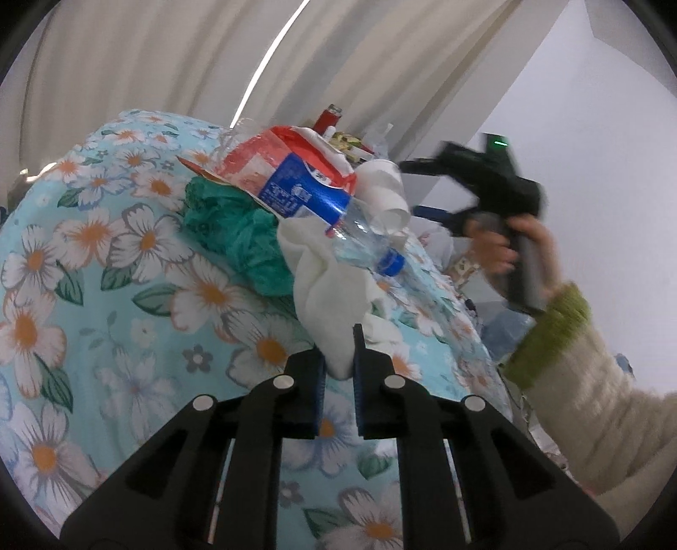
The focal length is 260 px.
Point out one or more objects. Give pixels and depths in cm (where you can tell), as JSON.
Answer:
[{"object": "floral tablecloth", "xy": [106, 275]}, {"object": "white paper cup", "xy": [385, 191], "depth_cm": 28.5}, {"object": "crumpled white tissue", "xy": [330, 288]}, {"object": "green bag", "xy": [246, 241], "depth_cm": 17.4}, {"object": "blue cap", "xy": [391, 264], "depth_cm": 29.2}]

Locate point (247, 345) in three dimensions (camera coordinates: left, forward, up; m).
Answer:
(0.058, 0.152, -0.048)

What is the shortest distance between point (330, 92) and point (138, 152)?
3.728 ft

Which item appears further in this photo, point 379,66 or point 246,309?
point 379,66

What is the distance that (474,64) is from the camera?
1.02 metres

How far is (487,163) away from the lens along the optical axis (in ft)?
0.69

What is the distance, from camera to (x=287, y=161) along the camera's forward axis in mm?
224

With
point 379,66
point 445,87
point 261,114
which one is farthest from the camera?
point 445,87

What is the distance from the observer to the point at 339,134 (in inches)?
43.82

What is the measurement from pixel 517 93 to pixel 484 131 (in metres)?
0.35

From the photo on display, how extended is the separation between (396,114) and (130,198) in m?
1.51

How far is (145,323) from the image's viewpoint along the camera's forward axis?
11.8 cm

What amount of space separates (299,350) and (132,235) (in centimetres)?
15.4

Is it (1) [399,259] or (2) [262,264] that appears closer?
(2) [262,264]

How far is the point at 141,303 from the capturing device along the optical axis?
12.4 centimetres

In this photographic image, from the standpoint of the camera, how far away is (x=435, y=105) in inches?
50.02

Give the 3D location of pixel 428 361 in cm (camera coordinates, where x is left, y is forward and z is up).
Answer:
(-9.0, 24.1, -9.4)

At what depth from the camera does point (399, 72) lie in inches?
42.29
